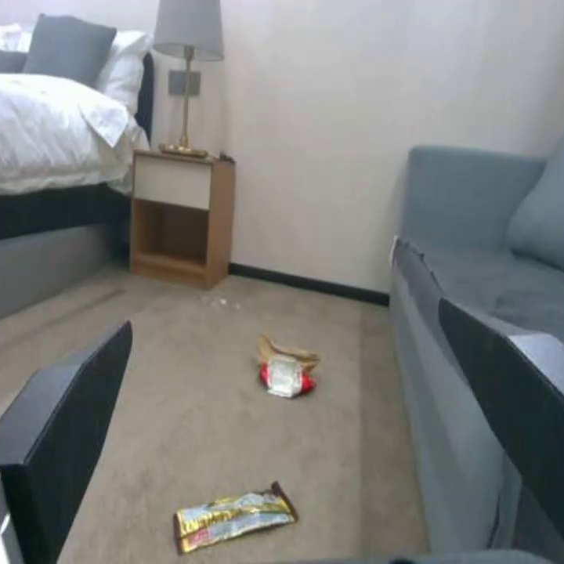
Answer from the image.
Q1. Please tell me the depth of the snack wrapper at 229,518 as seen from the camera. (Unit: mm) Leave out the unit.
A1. 622

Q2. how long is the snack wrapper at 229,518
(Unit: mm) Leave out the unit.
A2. 205

